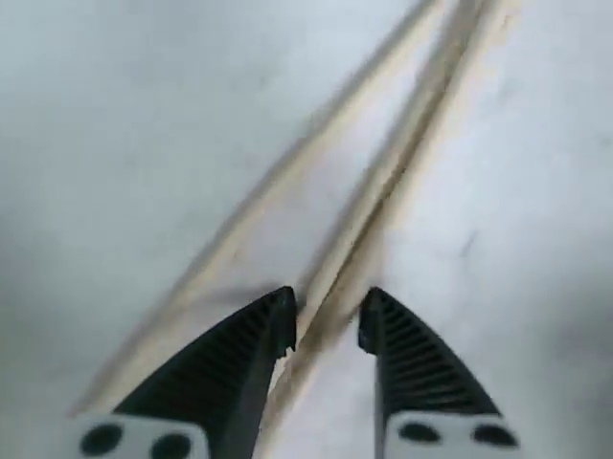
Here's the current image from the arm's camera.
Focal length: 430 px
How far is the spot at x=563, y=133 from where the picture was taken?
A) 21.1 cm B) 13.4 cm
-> B)
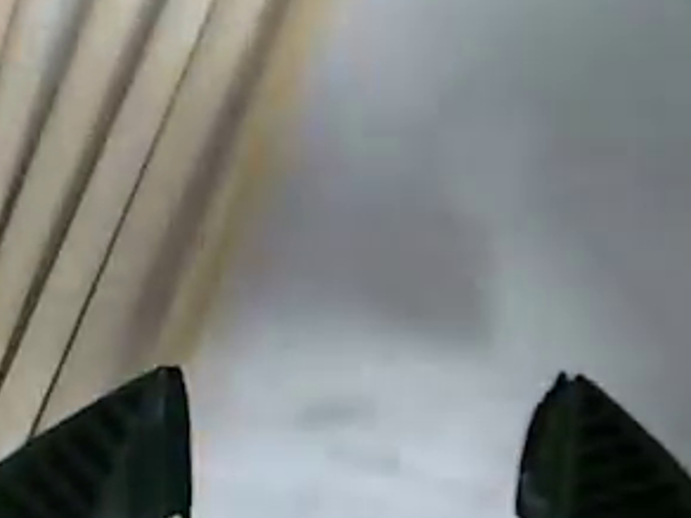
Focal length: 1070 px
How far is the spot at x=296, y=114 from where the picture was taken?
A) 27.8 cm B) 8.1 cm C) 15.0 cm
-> C)
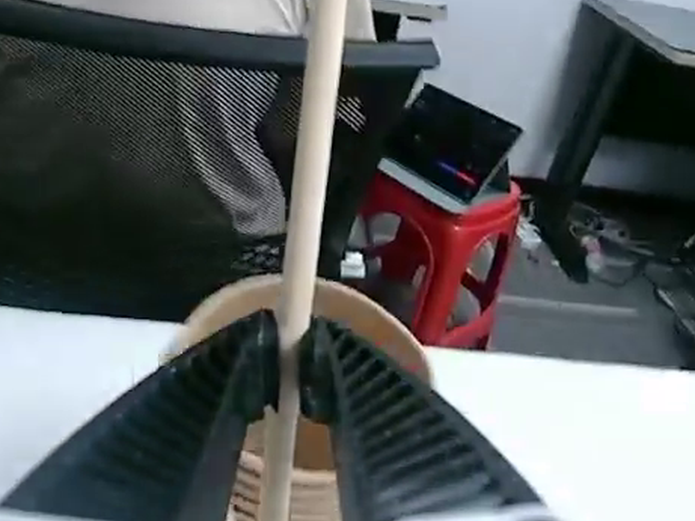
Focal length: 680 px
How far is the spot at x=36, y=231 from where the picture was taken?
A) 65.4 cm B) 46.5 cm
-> A)
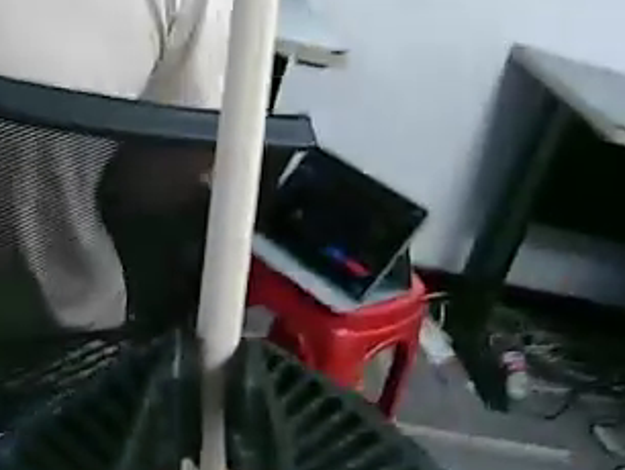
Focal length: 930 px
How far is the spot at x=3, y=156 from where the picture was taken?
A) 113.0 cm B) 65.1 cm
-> B)
